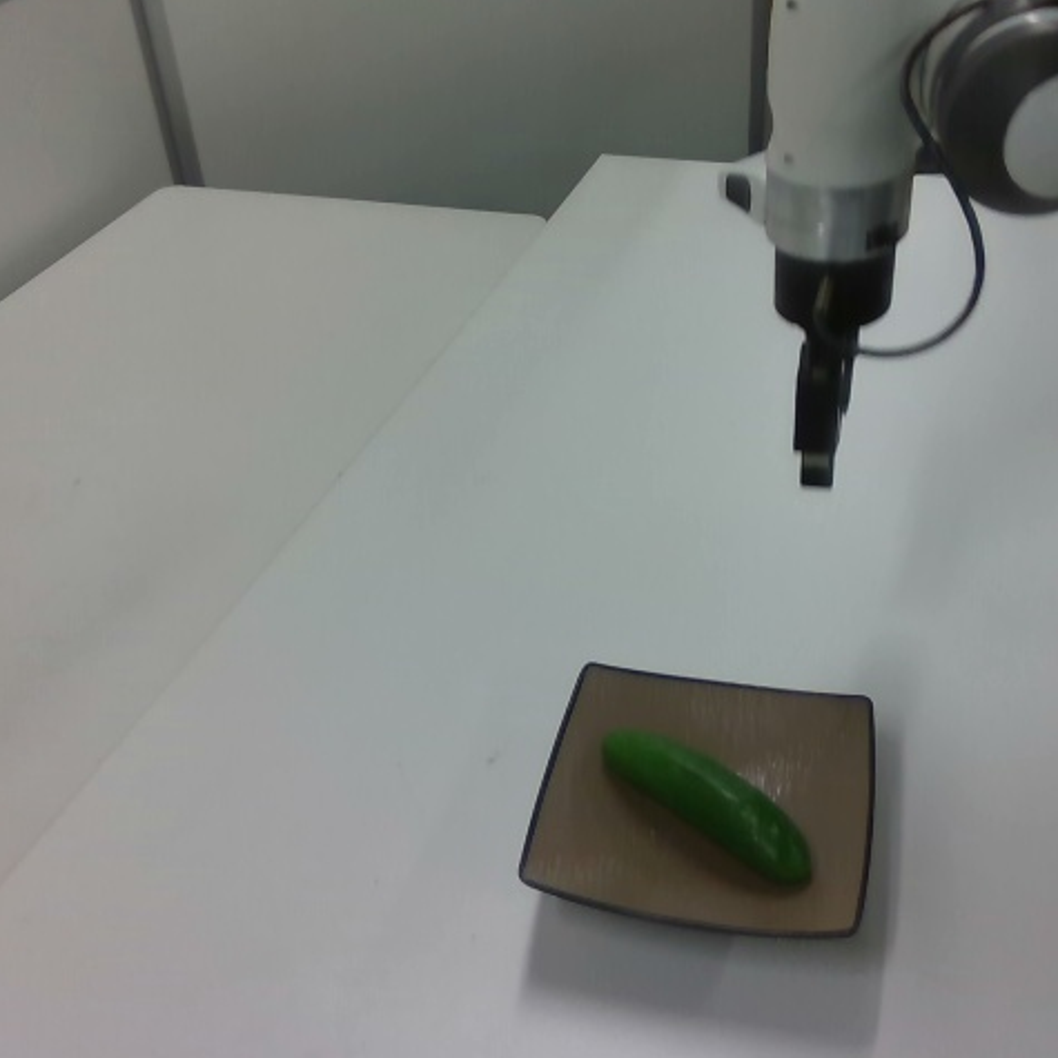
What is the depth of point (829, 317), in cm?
86.2
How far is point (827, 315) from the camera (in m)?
0.861
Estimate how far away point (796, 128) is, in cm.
79.3
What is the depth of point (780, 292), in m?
0.878
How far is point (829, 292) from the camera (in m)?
0.851
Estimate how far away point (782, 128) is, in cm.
80.4
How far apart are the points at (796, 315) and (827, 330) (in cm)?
2.2
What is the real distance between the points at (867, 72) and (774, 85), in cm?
5.8
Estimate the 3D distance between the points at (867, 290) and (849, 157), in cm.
9.5
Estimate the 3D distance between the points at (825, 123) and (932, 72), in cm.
6.3
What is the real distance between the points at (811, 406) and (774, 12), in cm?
24.0
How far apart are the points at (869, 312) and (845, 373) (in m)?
0.047
